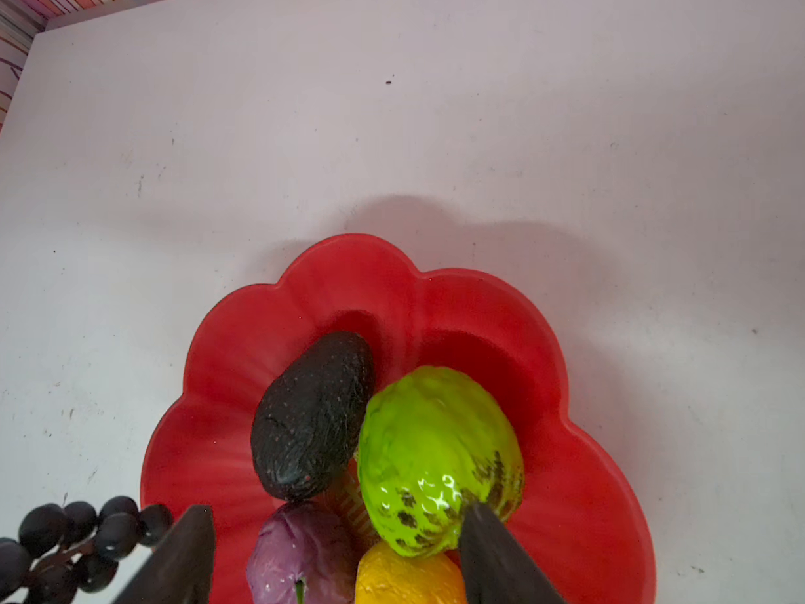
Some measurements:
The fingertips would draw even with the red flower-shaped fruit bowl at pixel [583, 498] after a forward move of six centimetres.
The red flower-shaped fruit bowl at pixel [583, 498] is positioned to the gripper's right.
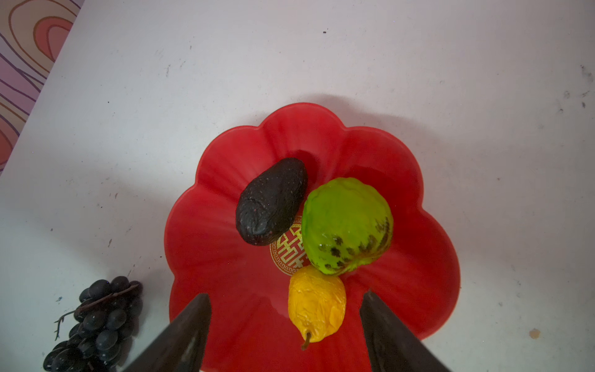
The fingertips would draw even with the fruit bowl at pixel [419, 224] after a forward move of seven centimetres.
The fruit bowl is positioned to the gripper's right.
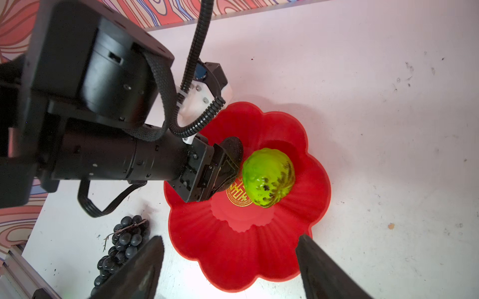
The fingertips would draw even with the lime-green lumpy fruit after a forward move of eleven centimetres.
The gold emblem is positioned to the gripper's right.
